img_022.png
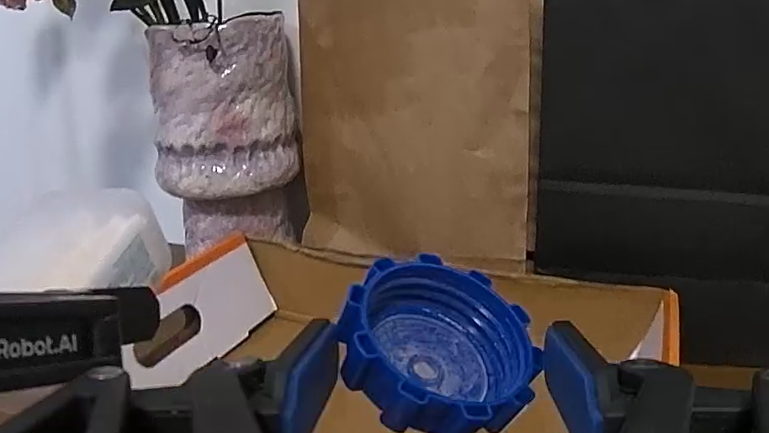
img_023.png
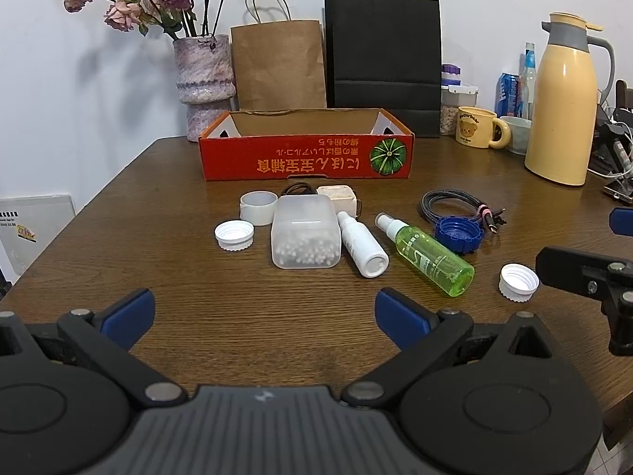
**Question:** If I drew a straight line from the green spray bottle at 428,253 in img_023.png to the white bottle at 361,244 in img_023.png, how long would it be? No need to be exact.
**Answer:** 64 mm.

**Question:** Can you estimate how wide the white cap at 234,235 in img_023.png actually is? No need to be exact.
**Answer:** 42 mm.

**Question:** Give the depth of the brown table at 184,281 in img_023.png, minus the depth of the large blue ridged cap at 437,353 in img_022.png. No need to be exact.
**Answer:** 175 mm.

